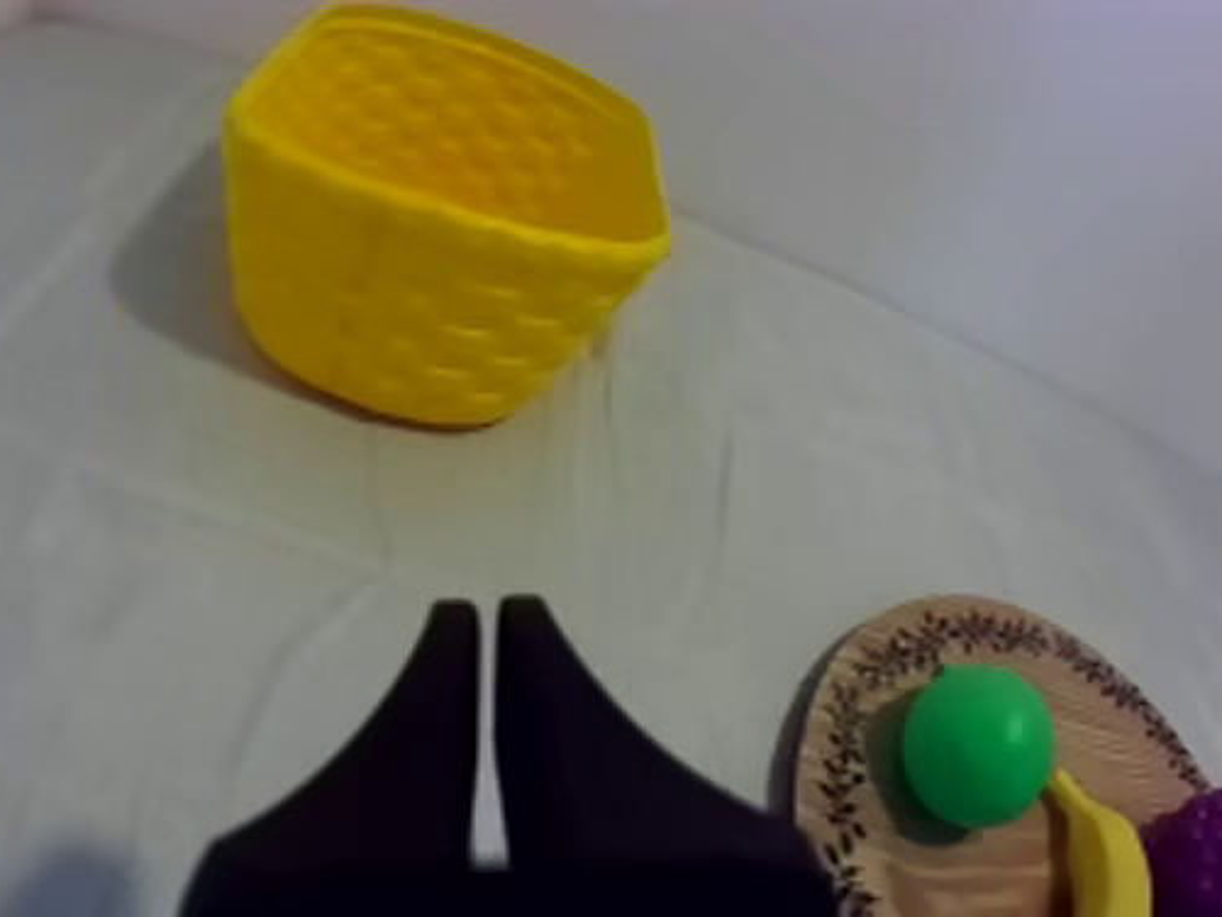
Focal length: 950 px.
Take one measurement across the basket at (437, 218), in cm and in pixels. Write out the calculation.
Real span ≈ 18.2 cm
Opposite edges: (223, 117), (616, 314)
Apparent span = sqrt((616 - 223)^2 + (314 - 117)^2) = 440 px
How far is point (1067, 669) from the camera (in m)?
0.426
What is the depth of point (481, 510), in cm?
41.3
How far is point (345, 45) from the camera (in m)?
0.474
